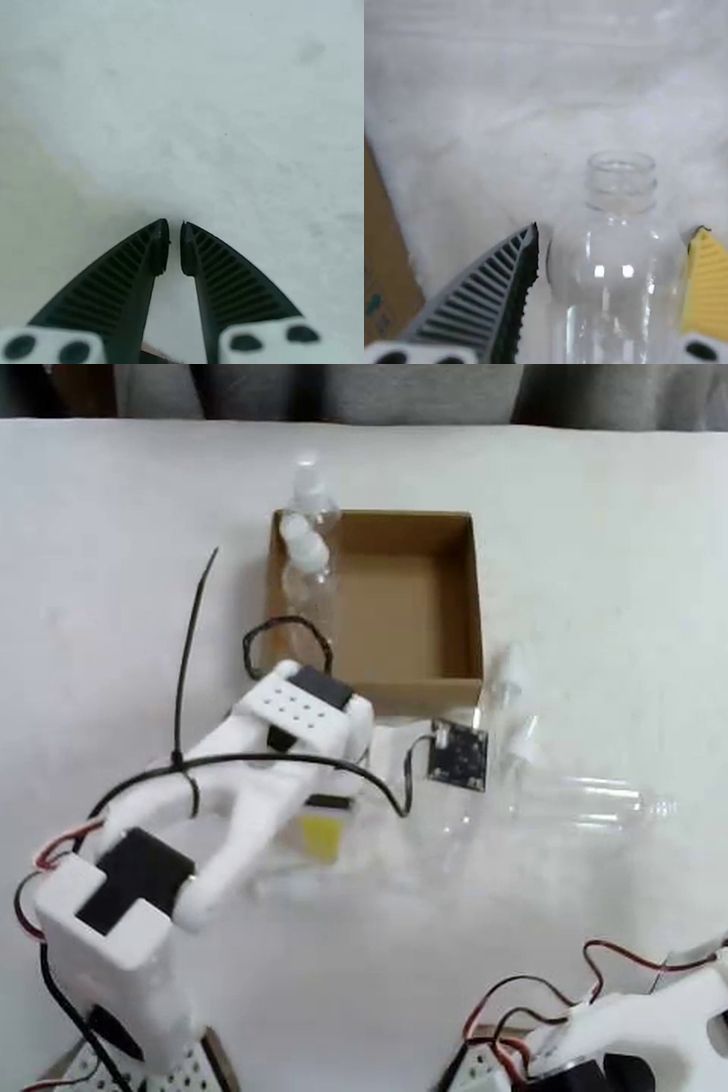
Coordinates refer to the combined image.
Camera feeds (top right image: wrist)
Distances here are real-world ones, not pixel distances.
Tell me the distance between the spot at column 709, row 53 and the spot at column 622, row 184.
Approx. 5.2cm
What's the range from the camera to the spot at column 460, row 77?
Approx. 12.2cm
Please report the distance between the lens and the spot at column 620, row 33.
Approx. 10.8cm
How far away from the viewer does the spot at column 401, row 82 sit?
Approx. 12.7cm
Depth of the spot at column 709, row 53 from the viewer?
Approx. 10.6cm
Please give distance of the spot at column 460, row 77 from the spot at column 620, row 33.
Approx. 5.6cm
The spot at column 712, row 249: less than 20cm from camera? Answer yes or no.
Yes
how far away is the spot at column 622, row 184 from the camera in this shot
Approx. 12.7cm
